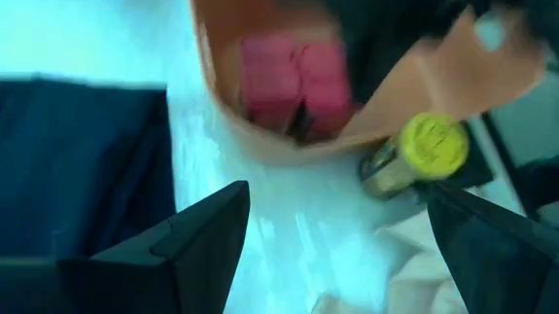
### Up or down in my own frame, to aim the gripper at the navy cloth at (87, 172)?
Down

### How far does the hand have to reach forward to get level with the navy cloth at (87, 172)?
4.6 inches

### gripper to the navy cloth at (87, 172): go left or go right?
Left

